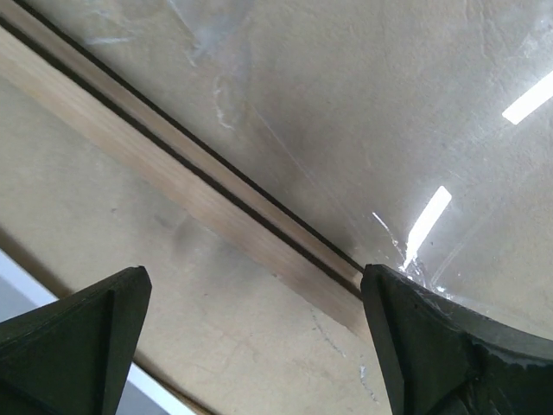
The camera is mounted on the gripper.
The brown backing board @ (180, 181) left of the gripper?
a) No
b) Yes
b

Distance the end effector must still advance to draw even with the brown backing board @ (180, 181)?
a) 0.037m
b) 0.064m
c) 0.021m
c

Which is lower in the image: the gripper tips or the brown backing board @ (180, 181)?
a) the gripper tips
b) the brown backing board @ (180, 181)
a

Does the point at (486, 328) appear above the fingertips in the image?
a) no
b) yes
a

